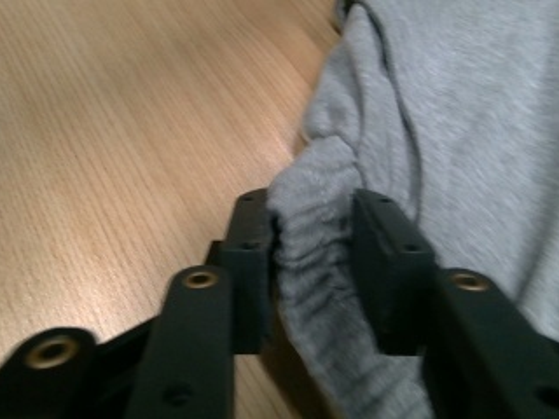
The z-distance from the camera to the spot at pixel (303, 343) is 9 cm.
From the viewpoint of this photo, the spot at pixel (81, 166) is 12 cm away.
The z-distance from the camera to the spot at pixel (507, 267) is 10 cm.
When the spot at pixel (381, 30) and the spot at pixel (413, 318) are compared by distance to the camera, the closer is the spot at pixel (413, 318).
The segment joining the spot at pixel (252, 142) and the spot at pixel (413, 318) has a length of 8 cm.
Out of the spot at pixel (252, 142) and the spot at pixel (280, 271), the one further from the camera is the spot at pixel (252, 142).
